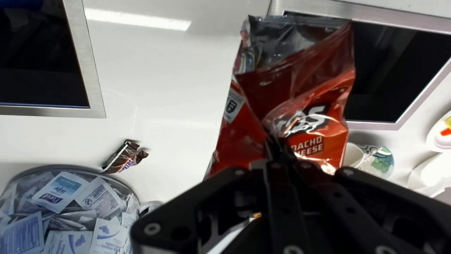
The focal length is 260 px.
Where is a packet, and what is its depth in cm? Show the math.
Location: (310, 106)
Endpoints: (228, 93), (345, 107)
Span in pixels = sqrt((345 - 228)**2 + (107 - 93)**2) = 118 px
Real span ~ 6.9 cm
Depth = focal length * real span / span in pixels = 260 * 6.9 / 118 = 15.2 cm
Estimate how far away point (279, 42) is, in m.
0.148
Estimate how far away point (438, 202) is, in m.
0.100
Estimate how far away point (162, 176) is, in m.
0.462
